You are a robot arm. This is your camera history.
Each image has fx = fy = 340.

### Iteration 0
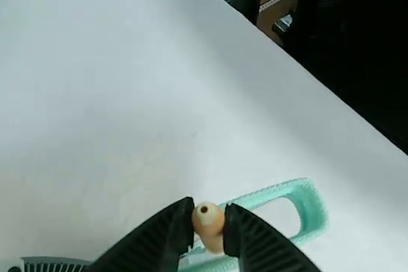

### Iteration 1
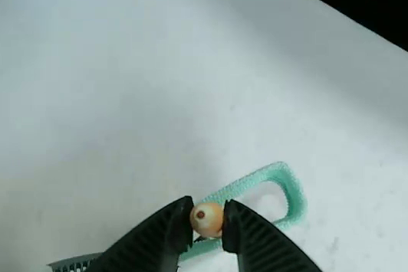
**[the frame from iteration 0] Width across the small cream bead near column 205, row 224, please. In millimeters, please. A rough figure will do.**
11 millimeters

